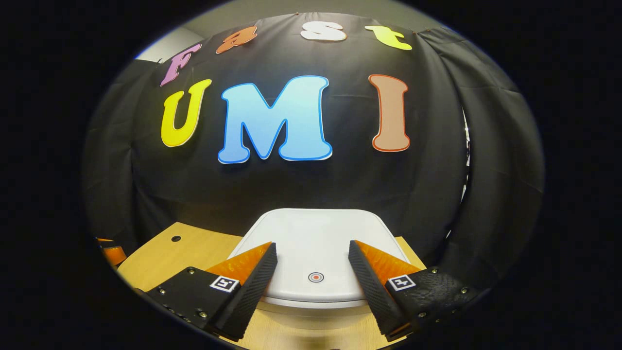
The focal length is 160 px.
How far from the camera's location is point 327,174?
0.461 metres

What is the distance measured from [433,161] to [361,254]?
55.3cm

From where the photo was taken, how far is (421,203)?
50.3cm

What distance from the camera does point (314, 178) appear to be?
1.521 ft

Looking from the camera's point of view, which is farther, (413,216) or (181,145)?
(413,216)

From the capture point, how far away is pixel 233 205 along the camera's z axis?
0.495 meters

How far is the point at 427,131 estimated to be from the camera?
0.431 m

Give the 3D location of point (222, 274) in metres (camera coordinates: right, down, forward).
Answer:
(-0.061, 0.074, 0.073)

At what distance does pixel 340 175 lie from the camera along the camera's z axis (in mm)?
465

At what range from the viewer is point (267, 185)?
1.541 ft

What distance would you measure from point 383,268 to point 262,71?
615 mm

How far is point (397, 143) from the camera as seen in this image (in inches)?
17.56

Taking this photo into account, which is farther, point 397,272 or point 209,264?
point 209,264

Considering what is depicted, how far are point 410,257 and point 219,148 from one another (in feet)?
2.624

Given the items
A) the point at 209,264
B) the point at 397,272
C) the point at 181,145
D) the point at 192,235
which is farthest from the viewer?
the point at 192,235

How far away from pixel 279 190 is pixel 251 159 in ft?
0.456

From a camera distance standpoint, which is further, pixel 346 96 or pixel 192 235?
pixel 192 235

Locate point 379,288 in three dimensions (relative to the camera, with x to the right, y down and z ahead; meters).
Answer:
(0.041, 0.074, 0.064)

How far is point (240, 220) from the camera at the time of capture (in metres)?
0.515

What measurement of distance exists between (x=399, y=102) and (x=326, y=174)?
384 mm

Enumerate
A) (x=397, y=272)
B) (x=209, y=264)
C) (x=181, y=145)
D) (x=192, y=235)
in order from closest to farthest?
(x=397, y=272), (x=209, y=264), (x=181, y=145), (x=192, y=235)

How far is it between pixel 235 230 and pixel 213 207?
0.432 feet

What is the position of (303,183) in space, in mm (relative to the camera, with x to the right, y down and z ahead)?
(-25, 13, 467)
